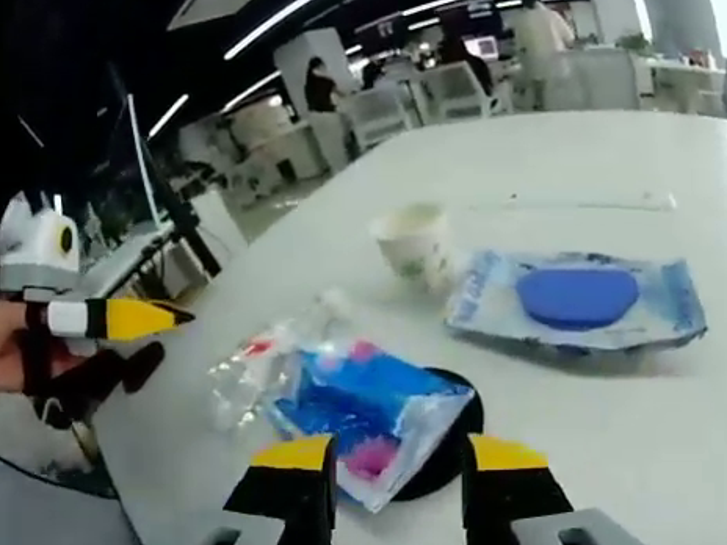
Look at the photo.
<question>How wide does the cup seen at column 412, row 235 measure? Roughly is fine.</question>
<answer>0.06 meters</answer>
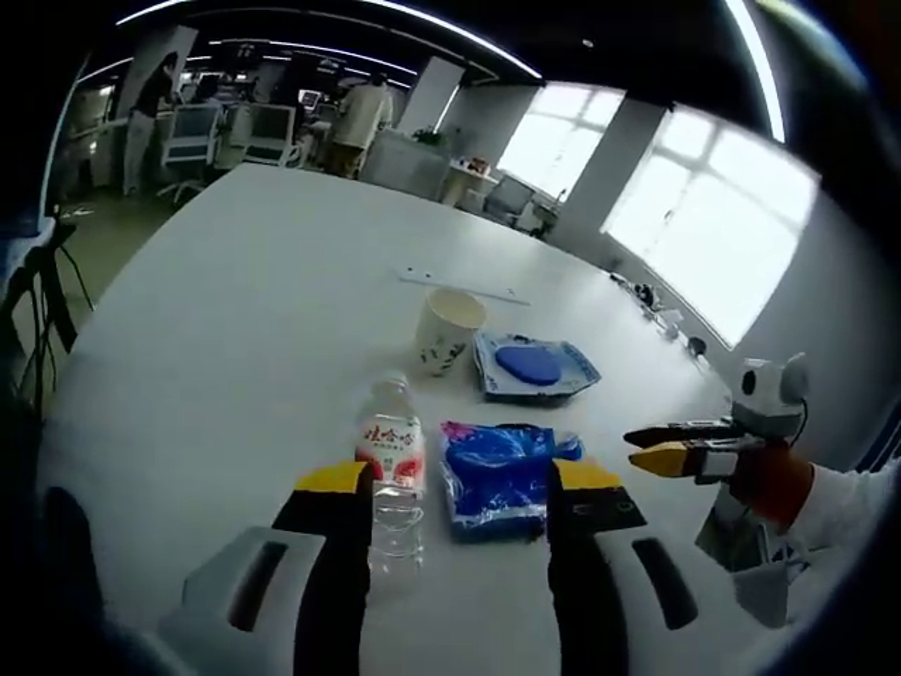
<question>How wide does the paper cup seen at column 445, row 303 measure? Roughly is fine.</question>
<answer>0.06 meters</answer>
